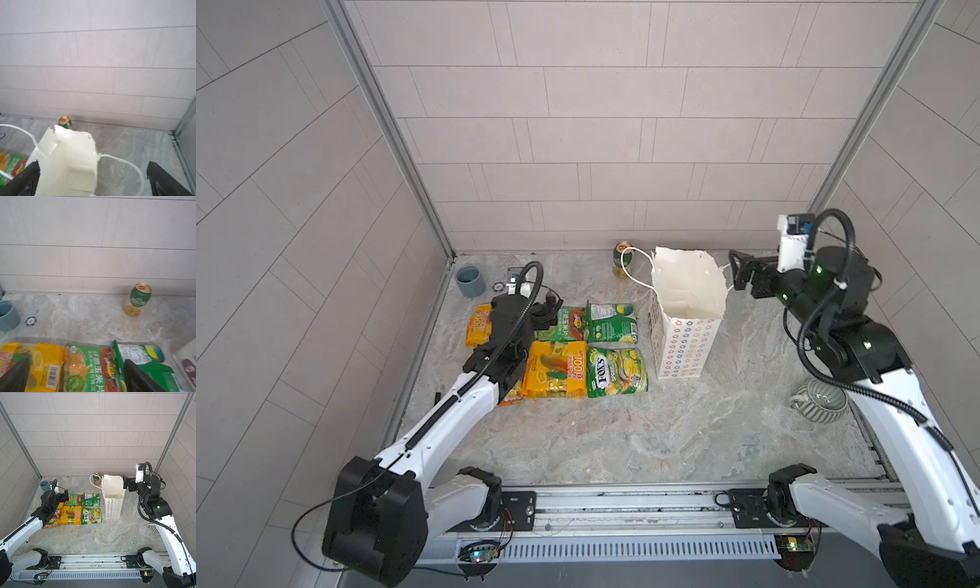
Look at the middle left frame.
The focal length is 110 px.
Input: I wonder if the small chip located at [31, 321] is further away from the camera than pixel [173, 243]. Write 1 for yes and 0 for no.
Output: 0
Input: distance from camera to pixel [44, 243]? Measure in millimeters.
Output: 388 mm.
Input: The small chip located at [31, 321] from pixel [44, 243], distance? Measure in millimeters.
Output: 278 mm.
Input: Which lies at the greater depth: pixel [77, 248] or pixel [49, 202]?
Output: Pixel [77, 248].
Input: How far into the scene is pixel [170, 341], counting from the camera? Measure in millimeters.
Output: 419 mm.
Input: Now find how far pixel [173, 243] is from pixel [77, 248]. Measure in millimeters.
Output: 361 mm.
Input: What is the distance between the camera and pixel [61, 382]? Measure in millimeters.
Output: 237 mm.
